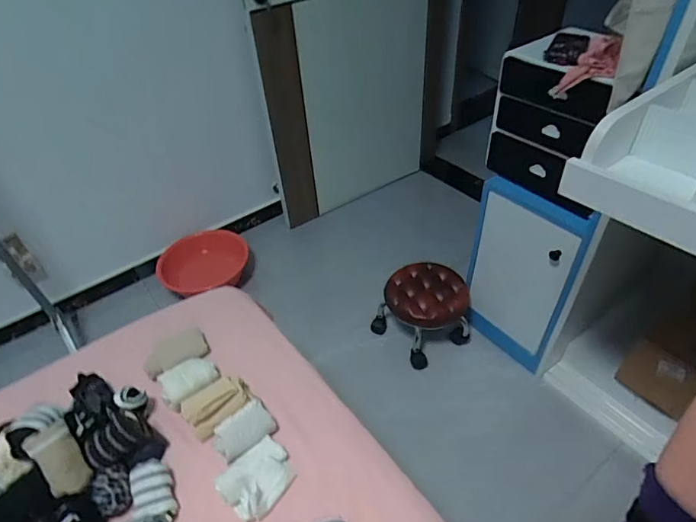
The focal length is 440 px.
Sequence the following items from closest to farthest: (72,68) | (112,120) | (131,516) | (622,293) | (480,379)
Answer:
(131,516)
(622,293)
(480,379)
(72,68)
(112,120)

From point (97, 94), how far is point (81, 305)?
2.781 feet

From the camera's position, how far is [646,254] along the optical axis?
1.23 m

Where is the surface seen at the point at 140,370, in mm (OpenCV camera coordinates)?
(-405, 215, 857)

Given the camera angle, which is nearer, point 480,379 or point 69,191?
point 480,379

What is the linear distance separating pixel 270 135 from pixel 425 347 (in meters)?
1.20

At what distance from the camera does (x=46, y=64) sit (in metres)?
1.57

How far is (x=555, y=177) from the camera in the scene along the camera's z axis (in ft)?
3.59

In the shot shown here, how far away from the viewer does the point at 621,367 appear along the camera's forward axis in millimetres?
1300

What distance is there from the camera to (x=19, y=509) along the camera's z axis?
23.80 inches

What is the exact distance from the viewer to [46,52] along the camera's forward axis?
1.54 m

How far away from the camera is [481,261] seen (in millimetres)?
1428

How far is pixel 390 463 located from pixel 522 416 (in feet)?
2.62

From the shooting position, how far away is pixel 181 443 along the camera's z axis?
748mm

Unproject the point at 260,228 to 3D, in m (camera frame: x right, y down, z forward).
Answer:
(-0.424, -0.158, 2.129)

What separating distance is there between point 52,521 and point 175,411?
23.0cm

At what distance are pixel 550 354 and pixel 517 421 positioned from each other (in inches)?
9.17

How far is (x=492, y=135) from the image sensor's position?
1.18 m

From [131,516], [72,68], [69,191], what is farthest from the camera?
[69,191]

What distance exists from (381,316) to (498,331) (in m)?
0.41

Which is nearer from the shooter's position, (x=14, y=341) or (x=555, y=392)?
(x=555, y=392)

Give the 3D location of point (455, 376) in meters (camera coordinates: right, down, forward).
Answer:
(0.359, 0.384, 1.476)

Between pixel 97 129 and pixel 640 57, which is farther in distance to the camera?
pixel 97 129
